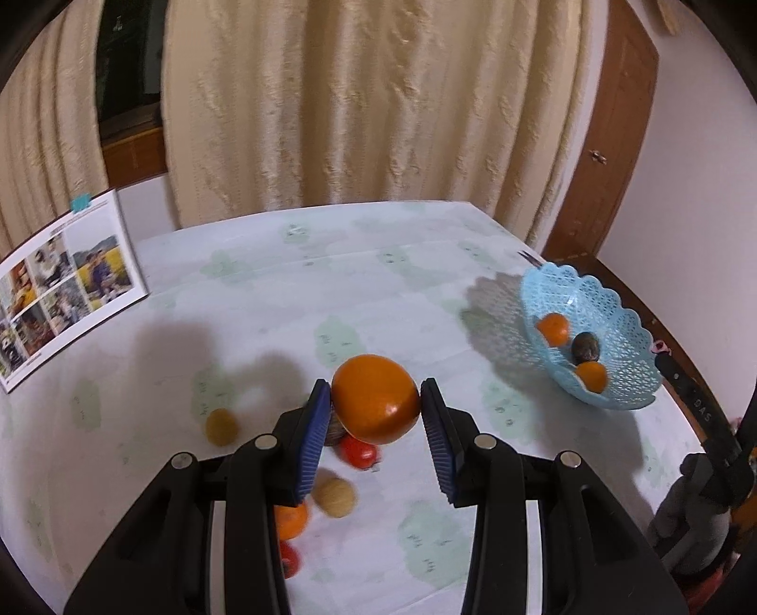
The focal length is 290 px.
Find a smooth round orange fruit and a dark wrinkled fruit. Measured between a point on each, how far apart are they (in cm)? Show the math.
Smooth round orange fruit: pixel (374, 396), depth: about 10.8 cm
Dark wrinkled fruit: pixel (585, 349), depth: about 26.5 cm
Difference in the image plane: about 23.7 cm
Depth difference = 26.5 - 10.8 = 15.7 cm
Total distance = sqrt(difference in the image plane^2 + depth difference^2) = sqrt(23.7^2 + 15.7^2) = 28.4 cm
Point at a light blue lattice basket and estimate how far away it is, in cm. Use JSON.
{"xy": [590, 306], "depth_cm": 32.3}
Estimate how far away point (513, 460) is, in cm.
6.3
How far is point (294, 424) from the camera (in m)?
0.084
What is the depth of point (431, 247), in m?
0.415
